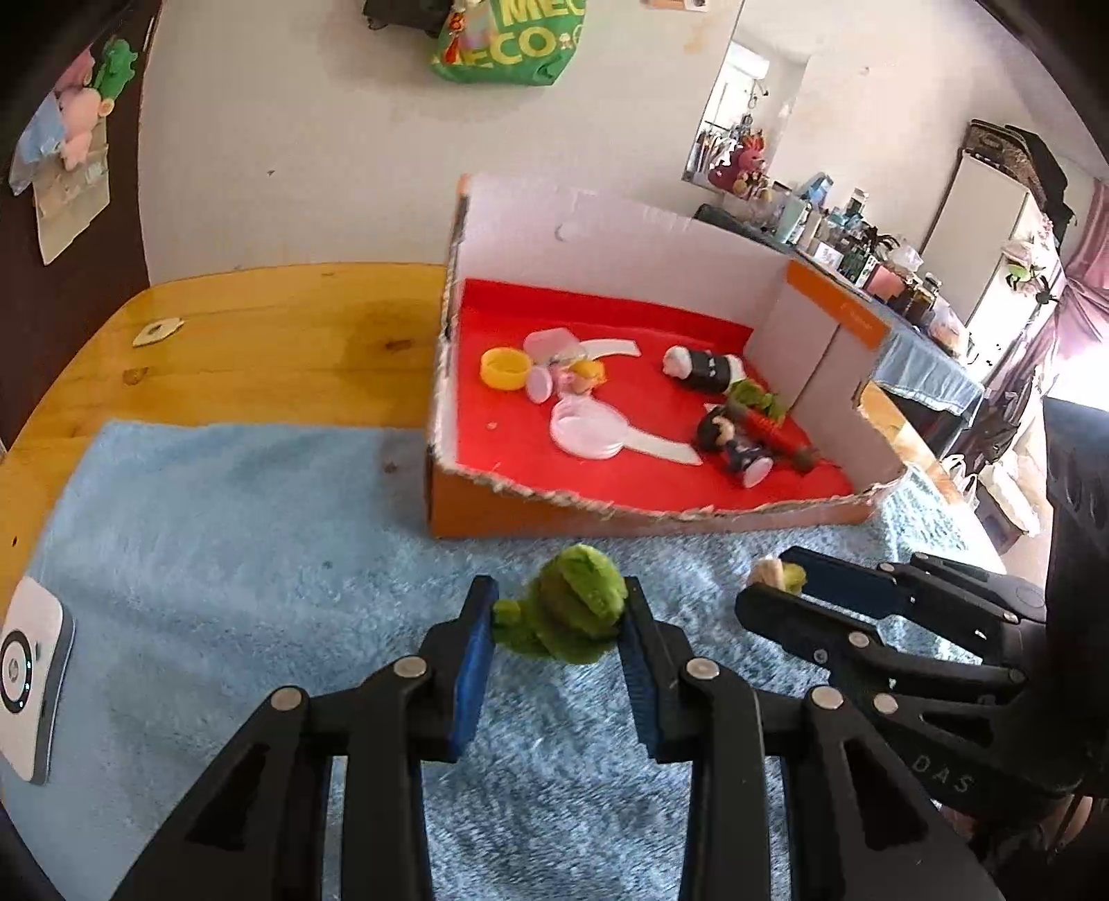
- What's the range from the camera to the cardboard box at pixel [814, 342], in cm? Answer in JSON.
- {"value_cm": 28.2}
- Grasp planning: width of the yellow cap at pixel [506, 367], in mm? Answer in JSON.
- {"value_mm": 29}
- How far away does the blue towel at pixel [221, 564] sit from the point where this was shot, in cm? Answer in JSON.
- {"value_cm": 13.2}
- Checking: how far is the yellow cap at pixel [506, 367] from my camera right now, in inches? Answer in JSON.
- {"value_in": 9.9}
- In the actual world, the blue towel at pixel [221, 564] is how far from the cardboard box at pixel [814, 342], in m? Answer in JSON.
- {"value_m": 0.403}
